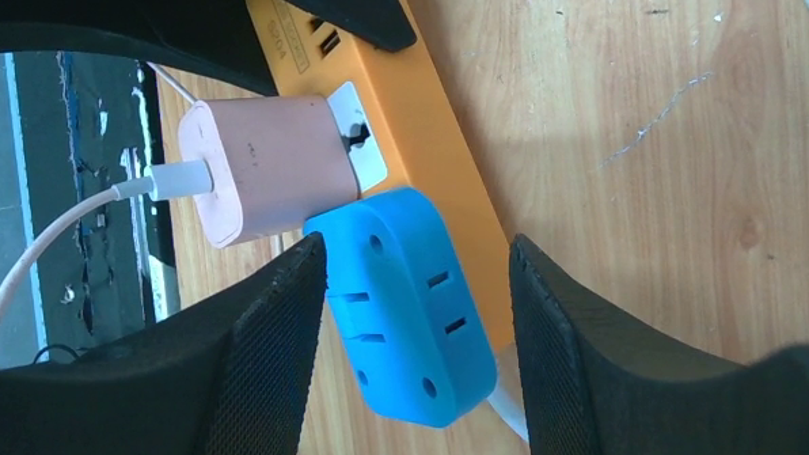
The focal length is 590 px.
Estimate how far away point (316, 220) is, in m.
0.172
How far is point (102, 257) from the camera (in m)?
0.328
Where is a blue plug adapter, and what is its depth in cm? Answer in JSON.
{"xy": [410, 329], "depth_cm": 15.6}
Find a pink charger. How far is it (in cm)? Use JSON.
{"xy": [266, 140], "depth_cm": 17.4}
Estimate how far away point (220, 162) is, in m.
0.167
